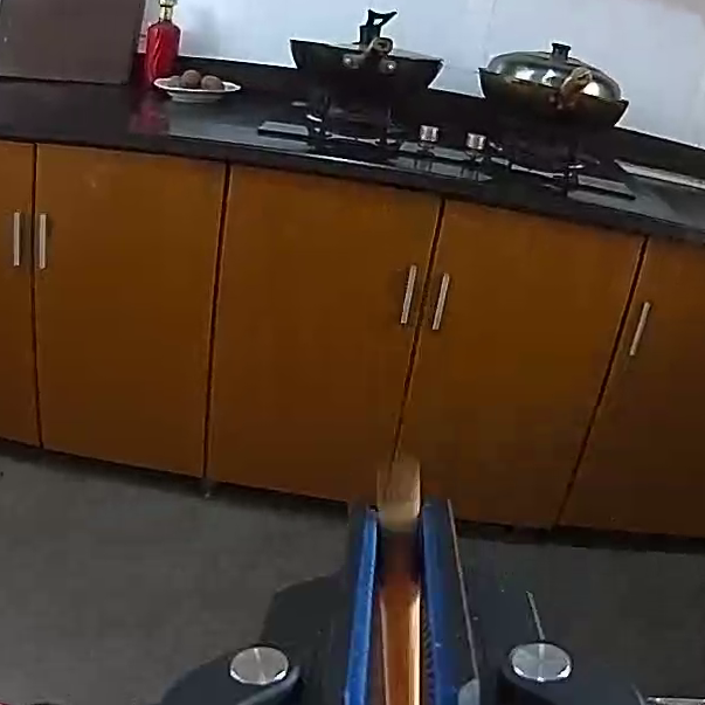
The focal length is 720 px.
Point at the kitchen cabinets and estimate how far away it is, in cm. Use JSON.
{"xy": [285, 306], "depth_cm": 132.3}
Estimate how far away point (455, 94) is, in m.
1.702
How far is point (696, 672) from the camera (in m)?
1.233
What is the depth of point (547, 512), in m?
1.528
